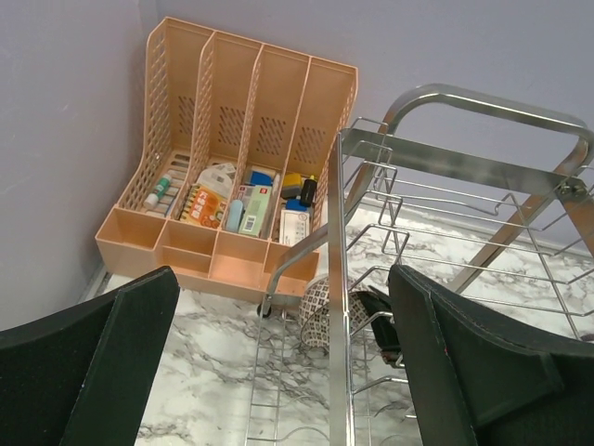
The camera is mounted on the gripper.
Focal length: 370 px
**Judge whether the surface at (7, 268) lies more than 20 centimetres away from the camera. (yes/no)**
yes

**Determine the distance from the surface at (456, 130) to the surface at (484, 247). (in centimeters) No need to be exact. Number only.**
31

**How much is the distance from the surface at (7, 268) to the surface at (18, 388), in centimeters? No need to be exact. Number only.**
42

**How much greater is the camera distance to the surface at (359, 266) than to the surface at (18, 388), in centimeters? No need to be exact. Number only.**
63

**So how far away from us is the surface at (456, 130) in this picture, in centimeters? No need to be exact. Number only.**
69

